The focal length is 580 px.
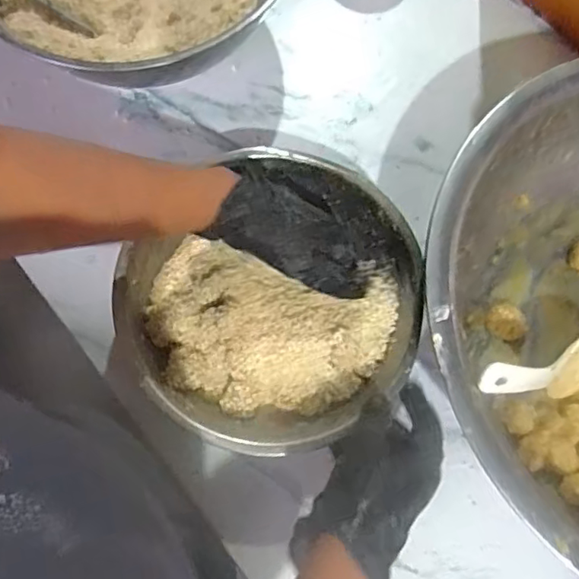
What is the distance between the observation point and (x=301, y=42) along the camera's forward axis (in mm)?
598

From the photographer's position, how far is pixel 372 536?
1.121 ft

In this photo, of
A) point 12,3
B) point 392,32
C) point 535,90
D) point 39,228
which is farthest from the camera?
point 392,32

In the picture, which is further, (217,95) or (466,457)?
(217,95)

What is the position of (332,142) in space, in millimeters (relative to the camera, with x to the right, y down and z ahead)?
(42, -148, 572)

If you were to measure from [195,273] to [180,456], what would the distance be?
0.499 feet

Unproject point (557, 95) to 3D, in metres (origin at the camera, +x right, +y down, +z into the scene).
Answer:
(0.211, -0.154, 0.460)

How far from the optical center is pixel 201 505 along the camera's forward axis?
0.470 metres

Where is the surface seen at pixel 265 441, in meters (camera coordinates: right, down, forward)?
(-0.018, 0.111, 0.432)

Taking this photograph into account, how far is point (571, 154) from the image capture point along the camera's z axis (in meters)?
0.524

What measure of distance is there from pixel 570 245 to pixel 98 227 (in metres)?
0.419

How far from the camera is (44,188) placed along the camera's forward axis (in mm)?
313

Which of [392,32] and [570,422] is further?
[392,32]

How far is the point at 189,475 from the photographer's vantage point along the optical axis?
1.567 feet

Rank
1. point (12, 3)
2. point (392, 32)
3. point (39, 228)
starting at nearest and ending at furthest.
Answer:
point (39, 228), point (12, 3), point (392, 32)

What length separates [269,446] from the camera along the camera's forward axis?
0.428m

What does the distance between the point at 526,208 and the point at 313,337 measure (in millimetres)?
243

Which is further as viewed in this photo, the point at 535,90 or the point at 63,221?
the point at 535,90

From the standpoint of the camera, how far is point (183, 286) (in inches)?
19.33

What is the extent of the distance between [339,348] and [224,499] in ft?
0.501

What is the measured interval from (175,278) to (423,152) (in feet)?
0.905

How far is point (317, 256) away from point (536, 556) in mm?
294

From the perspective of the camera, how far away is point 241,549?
1.515 ft
